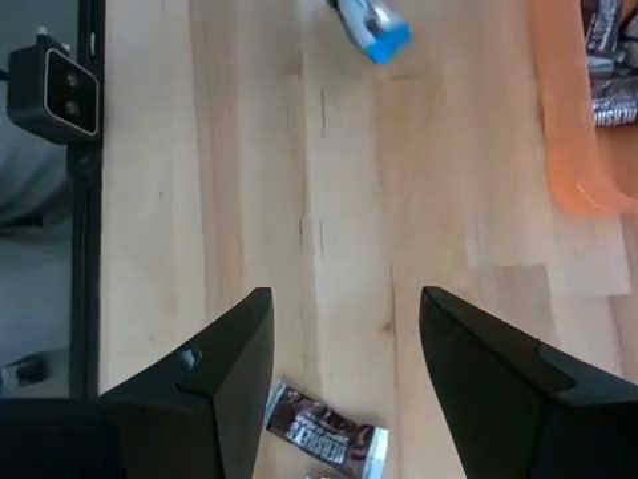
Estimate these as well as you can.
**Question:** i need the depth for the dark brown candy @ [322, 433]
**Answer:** 24 cm

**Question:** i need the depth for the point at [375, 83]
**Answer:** 27 cm

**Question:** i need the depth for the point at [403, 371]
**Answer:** 25 cm

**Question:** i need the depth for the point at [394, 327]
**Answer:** 25 cm

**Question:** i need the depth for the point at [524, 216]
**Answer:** 25 cm

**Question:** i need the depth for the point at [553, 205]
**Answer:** 25 cm

